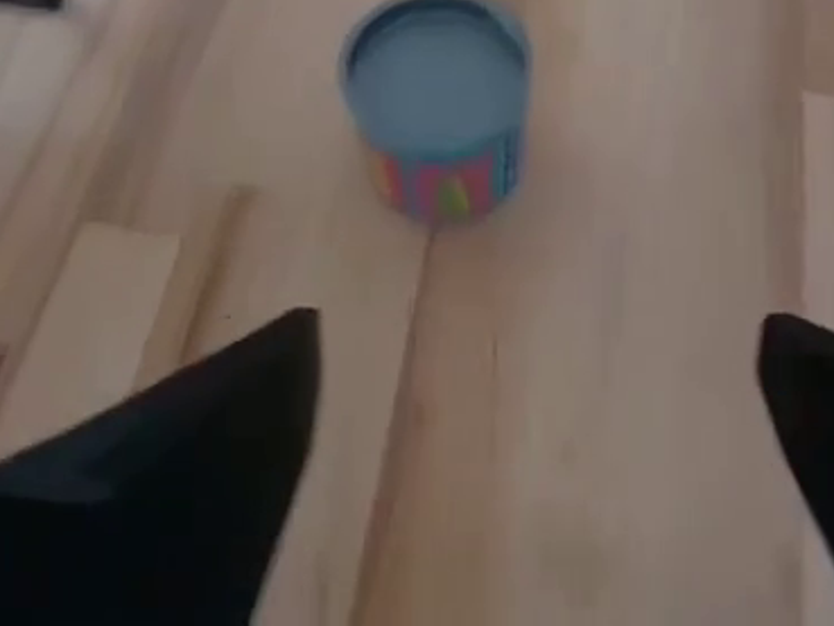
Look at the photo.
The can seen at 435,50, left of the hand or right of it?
Left, that's it.

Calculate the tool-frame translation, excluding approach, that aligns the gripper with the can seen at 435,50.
Go 2.8 centimetres to the left and 2.7 centimetres up.

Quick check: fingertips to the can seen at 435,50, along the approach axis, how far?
Still 15.3 centimetres.

